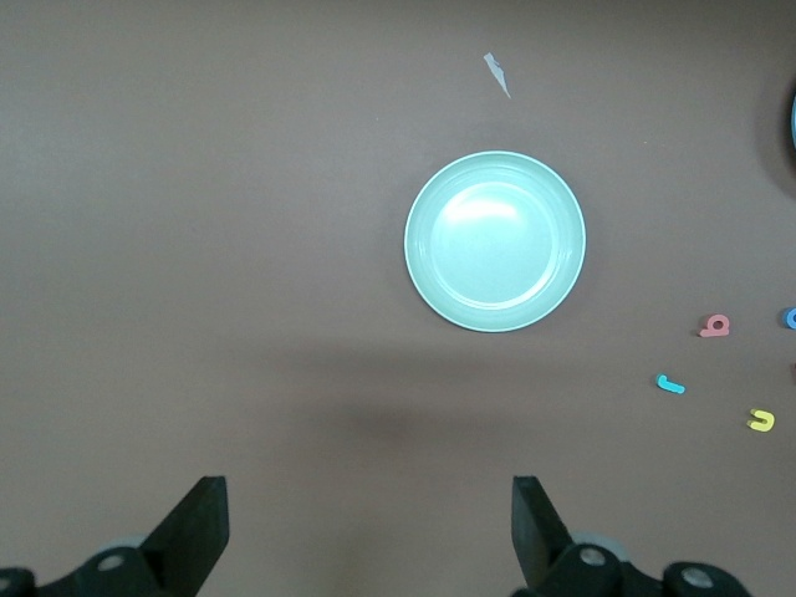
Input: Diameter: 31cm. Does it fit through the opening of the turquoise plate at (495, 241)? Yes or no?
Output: No
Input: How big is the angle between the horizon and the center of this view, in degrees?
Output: 84°
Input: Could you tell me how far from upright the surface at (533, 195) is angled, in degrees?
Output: 78°
